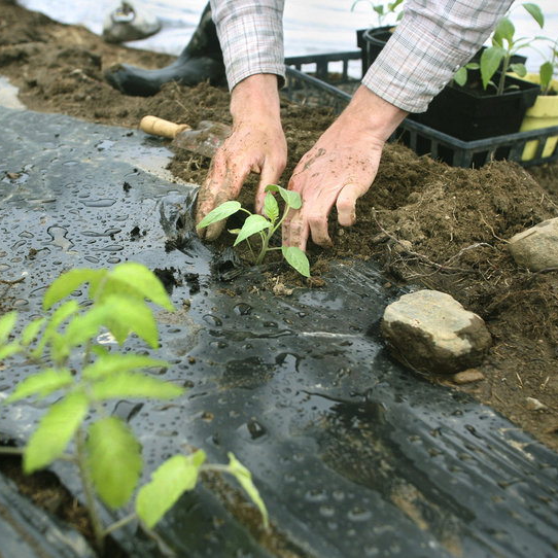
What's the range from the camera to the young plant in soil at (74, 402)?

Roughly 45.1 cm.

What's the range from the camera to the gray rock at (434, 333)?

Roughly 64.4 cm.

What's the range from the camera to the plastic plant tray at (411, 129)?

Roughly 103.5 cm.

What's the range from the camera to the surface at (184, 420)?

Roughly 59.0 cm.

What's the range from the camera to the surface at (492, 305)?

Roughly 71.4 cm.

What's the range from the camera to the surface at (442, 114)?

Roughly 104.7 cm.

